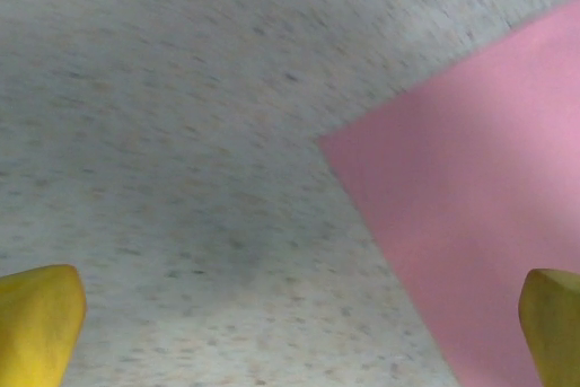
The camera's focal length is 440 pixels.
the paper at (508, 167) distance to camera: 21.6 cm
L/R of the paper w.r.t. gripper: right
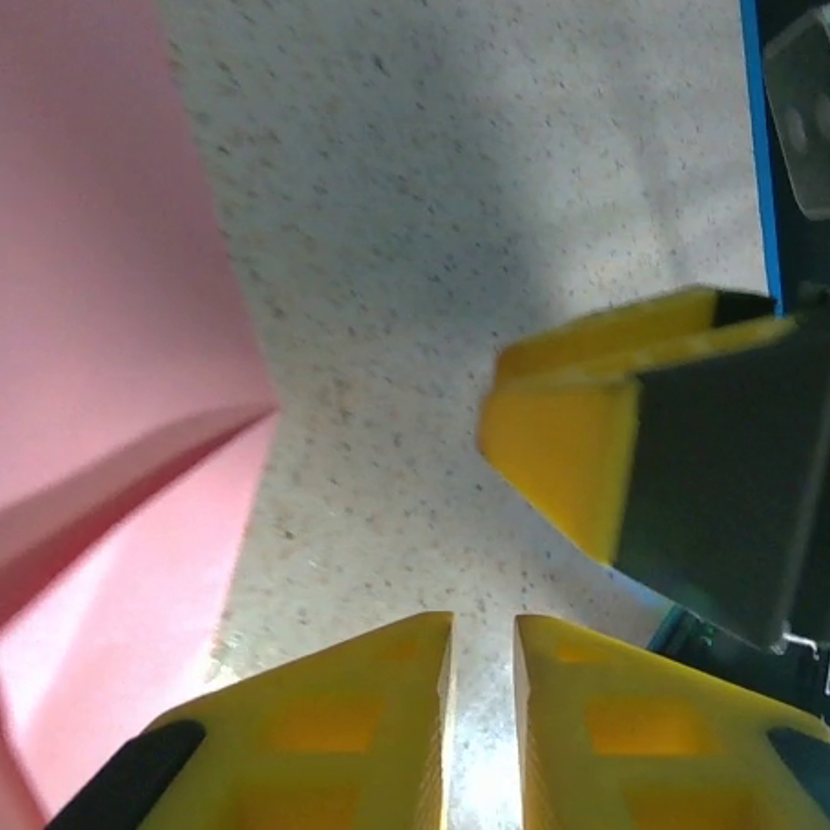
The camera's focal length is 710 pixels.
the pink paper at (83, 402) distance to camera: 14.8 cm
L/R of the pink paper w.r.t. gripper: left
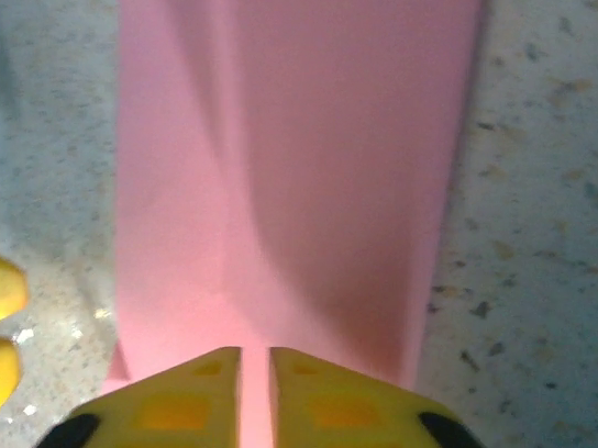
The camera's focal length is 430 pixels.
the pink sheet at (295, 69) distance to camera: 9.1 cm
